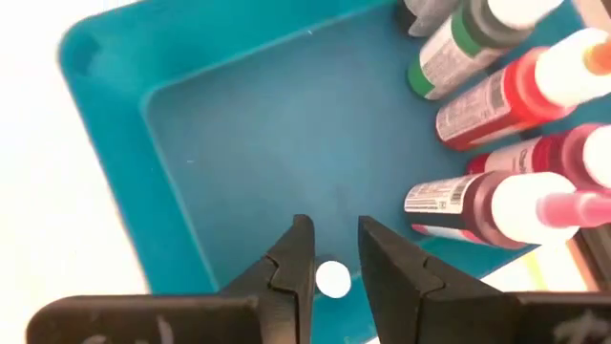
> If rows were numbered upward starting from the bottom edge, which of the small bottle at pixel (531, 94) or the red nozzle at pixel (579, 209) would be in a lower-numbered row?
the red nozzle
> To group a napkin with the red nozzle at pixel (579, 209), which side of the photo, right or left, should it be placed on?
right
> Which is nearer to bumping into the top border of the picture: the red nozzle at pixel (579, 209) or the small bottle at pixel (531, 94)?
the small bottle
